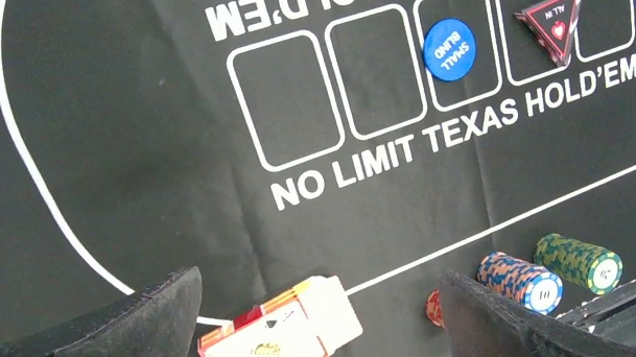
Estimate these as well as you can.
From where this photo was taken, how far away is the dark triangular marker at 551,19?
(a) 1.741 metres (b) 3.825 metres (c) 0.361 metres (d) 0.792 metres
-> c
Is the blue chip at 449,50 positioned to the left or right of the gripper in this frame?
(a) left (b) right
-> b
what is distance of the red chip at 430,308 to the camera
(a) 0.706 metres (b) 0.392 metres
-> b
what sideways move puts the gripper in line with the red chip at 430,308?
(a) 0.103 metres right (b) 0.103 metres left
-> a
